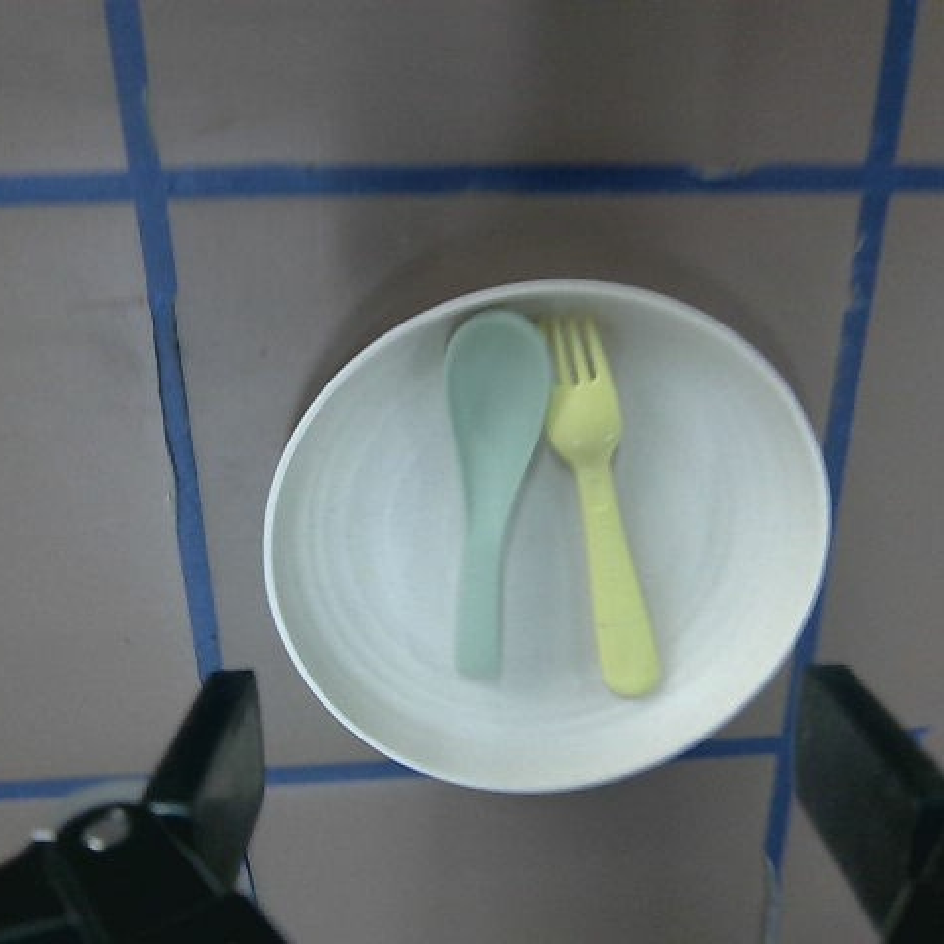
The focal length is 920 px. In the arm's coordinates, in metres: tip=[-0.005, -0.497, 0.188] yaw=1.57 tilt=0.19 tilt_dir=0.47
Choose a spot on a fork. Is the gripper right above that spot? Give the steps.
Fork: at (583, 421)
Going straight down, the gripper lands at: (462, 410)
Gap right in the picture ≈ 0.041 m
Gap up in the picture ≈ -0.005 m
Picture right, in the arm's axes = (cos(yaw), sin(yaw)) = (cos(1.57), sin(1.57)) = (0.001, 1.000)
Picture up, in the arm's axes = (-sin(yaw), cos(yaw)) = (-1.000, 0.001)
Move = gap right * picture right + gap up * picture up = 0.041 * (0.001, 1.000) + (-0.005) * (-1.000, 0.001) = (0.005, 0.041) m
Goal = tip + move = (-0.005, -0.497) + (0.005, 0.041) = (0.000, -0.456) m
Distance to move = sqrt(0.005^2 + 0.041^2) = 0.041 m
Lined up (within 0.02 m)? 0.041 >= 0.02, so no
